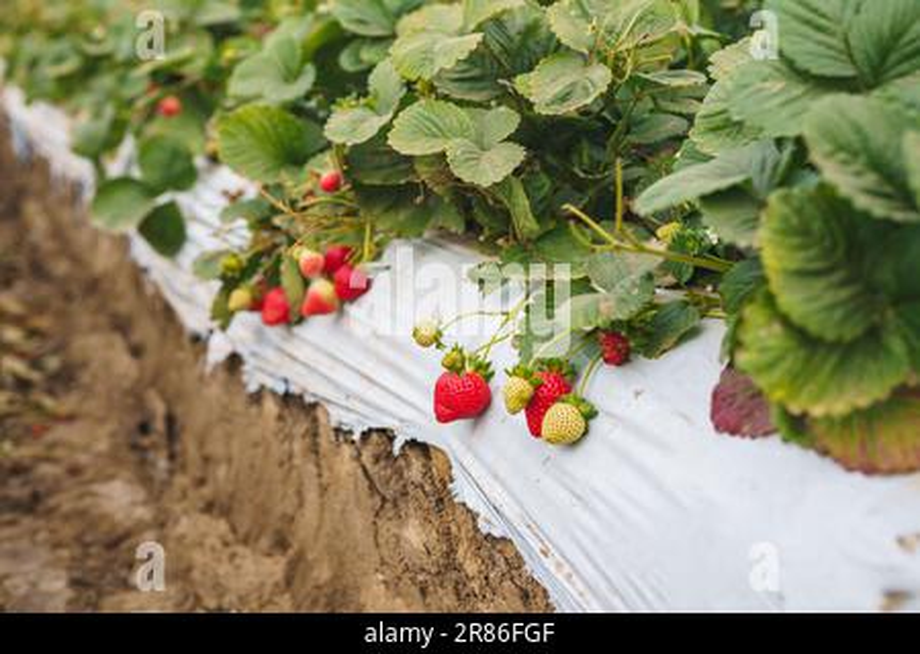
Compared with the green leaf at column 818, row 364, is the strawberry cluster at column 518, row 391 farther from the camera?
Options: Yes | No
Yes

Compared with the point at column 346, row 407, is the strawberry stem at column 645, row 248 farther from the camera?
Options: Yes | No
No

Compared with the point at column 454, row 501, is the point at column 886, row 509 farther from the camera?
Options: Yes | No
No

